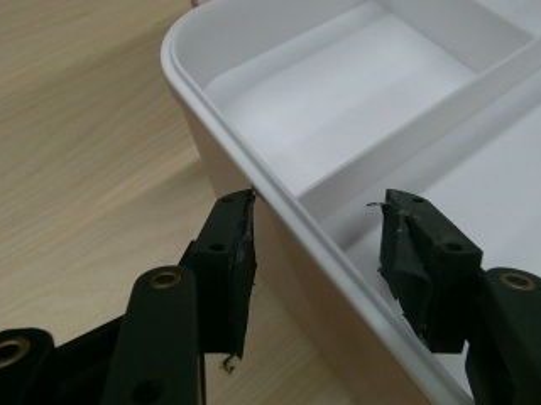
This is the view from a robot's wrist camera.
camera range to the surface at (210, 378): 190 millimeters
sensor-to-surface at (134, 194) distance: 247 millimeters
the surface at (22, 24) or the surface at (139, 98) farther away: the surface at (22, 24)
viewer distance to the surface at (61, 210): 243 millimeters
proximity winner the surface at (114, 253) vs the surface at (224, 338): the surface at (224, 338)
distance between the surface at (114, 253) and the surface at (210, 378): 95 millimeters
